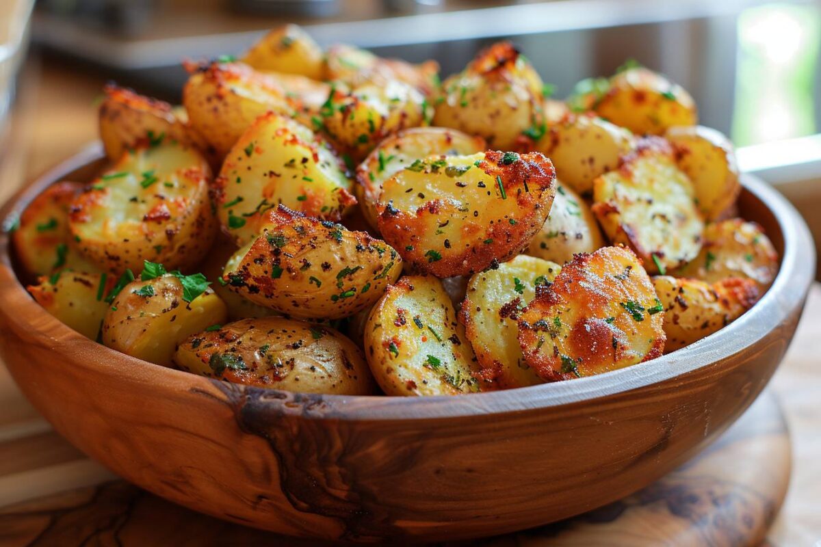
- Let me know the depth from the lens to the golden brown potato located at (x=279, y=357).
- It's about 35.9 centimeters away.
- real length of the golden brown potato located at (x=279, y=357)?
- Around 5.5 centimeters, longest side.
